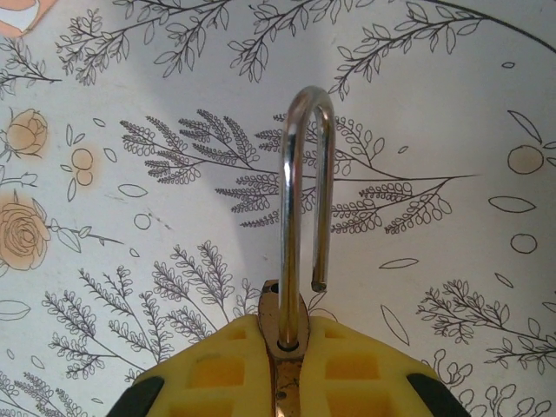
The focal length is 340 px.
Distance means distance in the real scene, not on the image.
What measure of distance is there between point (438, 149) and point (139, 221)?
3.86 inches

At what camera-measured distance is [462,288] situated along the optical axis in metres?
0.096

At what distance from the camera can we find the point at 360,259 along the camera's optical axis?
0.333 feet

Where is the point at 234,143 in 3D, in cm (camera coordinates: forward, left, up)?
(10.8, 1.5, 2.0)

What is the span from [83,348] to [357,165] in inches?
4.69

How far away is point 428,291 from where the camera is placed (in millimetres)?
98

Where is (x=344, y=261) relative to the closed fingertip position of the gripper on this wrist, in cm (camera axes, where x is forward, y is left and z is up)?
(0.9, -1.8, 1.9)

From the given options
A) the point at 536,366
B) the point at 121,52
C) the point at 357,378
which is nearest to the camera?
the point at 357,378

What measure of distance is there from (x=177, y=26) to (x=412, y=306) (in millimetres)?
114

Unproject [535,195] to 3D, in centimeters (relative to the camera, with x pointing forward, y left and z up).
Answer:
(9.0, -6.9, 0.3)

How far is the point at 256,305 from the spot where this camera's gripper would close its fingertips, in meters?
0.019

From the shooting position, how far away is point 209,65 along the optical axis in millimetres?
108

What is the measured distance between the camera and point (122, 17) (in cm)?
11.3

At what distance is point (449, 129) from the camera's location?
94 mm

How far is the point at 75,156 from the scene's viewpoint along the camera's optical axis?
0.121 meters

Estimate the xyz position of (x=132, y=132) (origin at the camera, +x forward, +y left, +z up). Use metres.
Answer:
(0.115, 0.051, 0.026)

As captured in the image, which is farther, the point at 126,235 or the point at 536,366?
the point at 126,235

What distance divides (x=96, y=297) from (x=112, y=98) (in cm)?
7.1

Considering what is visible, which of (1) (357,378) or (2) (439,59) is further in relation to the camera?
(2) (439,59)

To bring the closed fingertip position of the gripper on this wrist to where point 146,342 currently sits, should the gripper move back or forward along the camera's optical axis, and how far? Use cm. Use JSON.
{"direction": "forward", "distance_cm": 2.6}

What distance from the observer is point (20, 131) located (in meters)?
0.126

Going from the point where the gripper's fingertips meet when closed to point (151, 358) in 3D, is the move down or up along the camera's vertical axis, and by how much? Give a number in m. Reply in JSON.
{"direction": "down", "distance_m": 0.018}

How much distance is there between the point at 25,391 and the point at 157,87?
0.426 ft

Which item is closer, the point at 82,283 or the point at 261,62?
the point at 261,62

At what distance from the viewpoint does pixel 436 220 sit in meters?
0.096

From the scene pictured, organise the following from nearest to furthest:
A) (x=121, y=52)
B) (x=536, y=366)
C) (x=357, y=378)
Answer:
(x=357, y=378) < (x=536, y=366) < (x=121, y=52)
